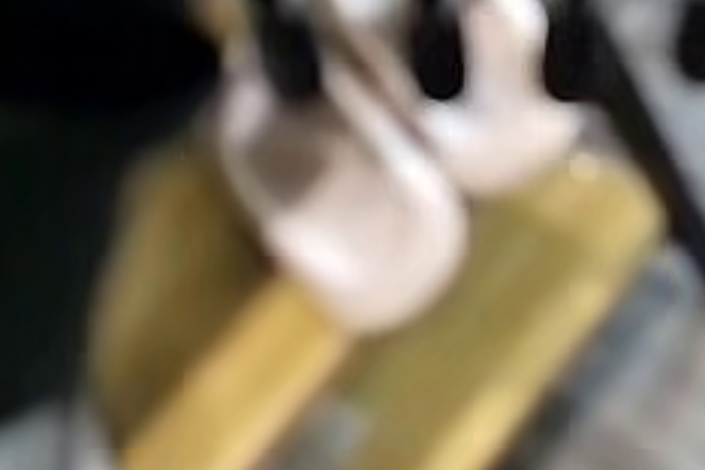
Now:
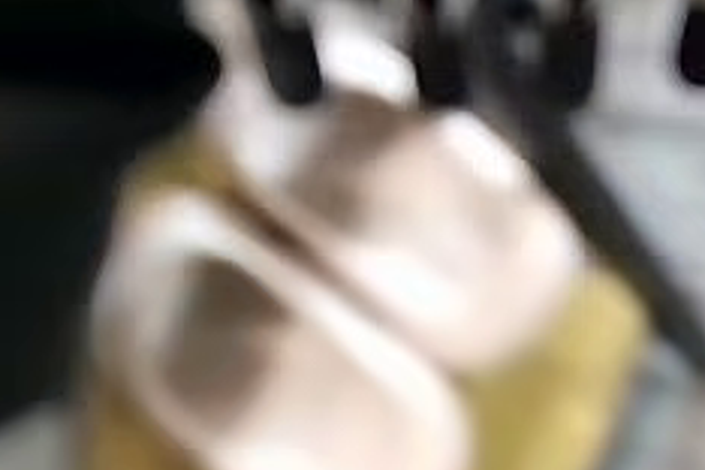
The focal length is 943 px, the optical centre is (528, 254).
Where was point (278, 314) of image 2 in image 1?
[342, 126]
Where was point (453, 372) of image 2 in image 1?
[464, 192]
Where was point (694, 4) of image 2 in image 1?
on the gripper
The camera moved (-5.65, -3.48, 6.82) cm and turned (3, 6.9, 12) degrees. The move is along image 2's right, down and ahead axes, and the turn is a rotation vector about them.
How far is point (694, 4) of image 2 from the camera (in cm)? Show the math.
Same point in image 1: it moves with the camera, so can't triangulate
Estimated depth ≈ 12.5 cm
